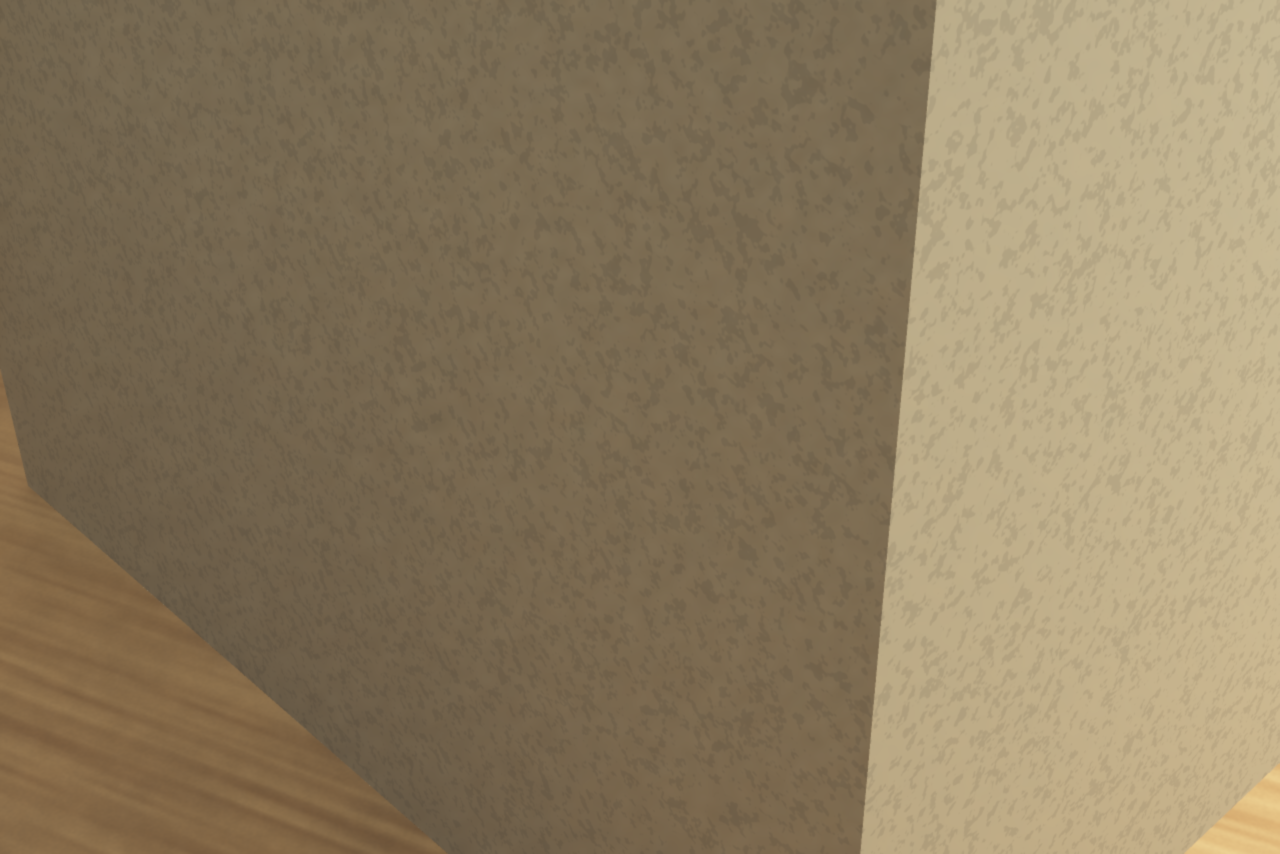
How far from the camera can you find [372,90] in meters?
0.233

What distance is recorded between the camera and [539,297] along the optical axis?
222 mm

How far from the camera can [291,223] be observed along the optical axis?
0.265 metres

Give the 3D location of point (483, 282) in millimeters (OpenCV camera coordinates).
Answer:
(-21, -20, 231)

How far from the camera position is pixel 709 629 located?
22.2 cm

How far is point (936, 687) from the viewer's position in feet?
0.696

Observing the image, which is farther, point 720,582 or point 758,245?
point 720,582

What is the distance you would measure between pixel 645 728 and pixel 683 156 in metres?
0.090

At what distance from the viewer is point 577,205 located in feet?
0.685

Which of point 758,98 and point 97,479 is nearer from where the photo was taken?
point 758,98

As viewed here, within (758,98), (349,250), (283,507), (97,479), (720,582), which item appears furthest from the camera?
(97,479)

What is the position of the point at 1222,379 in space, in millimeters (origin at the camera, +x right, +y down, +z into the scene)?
(82, -7, 237)

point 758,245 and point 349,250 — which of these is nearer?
point 758,245

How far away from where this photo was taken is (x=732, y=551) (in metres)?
0.212

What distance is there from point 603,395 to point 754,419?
28 millimetres

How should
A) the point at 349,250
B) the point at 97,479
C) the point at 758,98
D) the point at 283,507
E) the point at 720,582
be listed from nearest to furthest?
the point at 758,98, the point at 720,582, the point at 349,250, the point at 283,507, the point at 97,479

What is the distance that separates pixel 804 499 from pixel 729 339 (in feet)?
0.068

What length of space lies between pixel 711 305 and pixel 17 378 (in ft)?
0.805

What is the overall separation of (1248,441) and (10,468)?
0.981 ft

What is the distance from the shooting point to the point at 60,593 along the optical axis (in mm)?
377

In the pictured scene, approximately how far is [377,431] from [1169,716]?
137mm

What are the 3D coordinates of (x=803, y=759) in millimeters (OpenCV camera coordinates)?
(21, 43, 217)

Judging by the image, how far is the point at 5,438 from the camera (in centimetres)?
43.2
